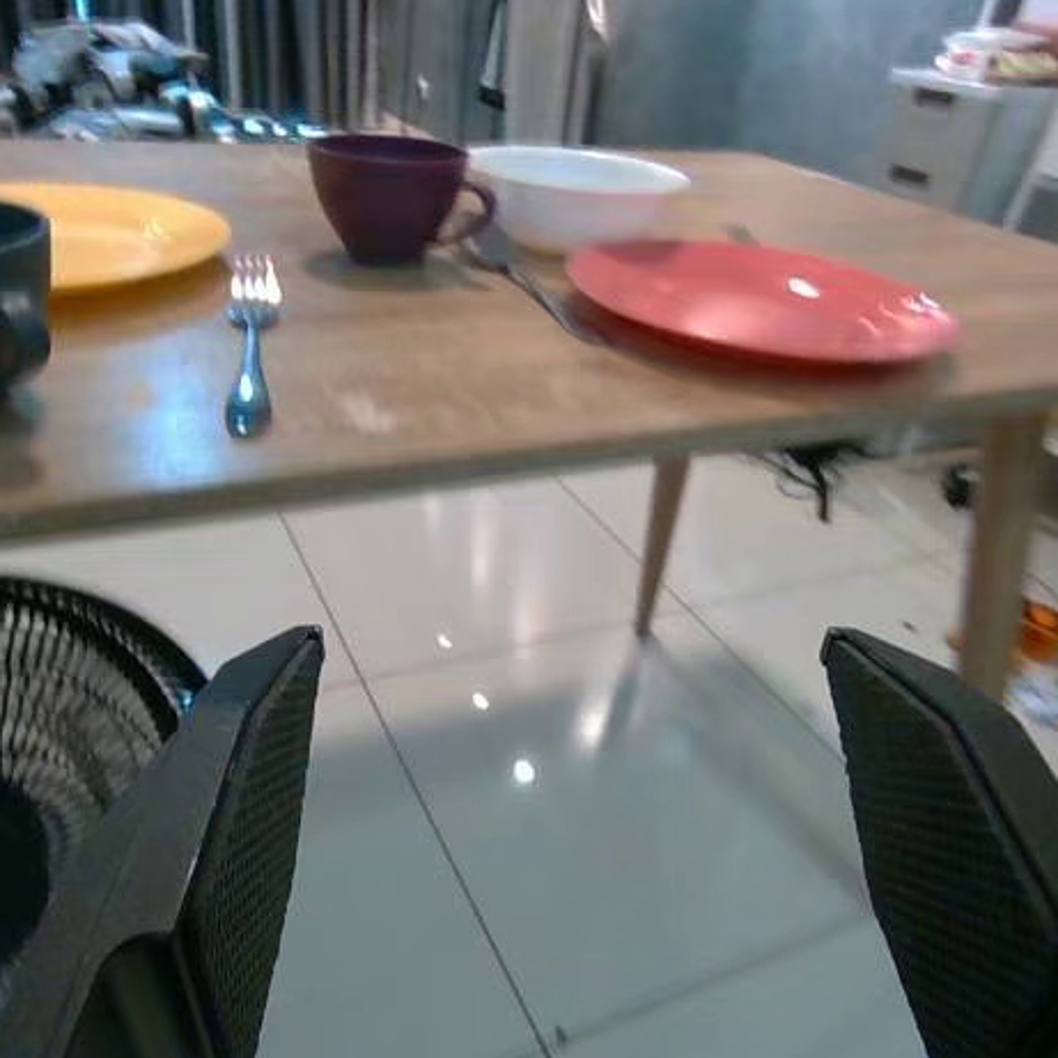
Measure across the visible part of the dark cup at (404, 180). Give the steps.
True size ≈ 8.7 cm
Endpoints: (328, 219), (463, 151)
Apparent size = sqrt((463 - 328)^2 + (219 - 151)^2) = 151 px
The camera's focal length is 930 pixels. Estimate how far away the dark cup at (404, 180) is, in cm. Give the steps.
Distance from the camera = focal length * true size / apparent size = 930 * 8.7 / 151 = 53.6 cm
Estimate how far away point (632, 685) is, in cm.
125.3
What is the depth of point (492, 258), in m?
0.545
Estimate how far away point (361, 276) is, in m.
0.515
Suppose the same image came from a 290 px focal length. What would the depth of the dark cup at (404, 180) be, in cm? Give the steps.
Distance from the camera = focal length * true size / apparent size = 290 * 8.7 / 151 = 16.7 cm
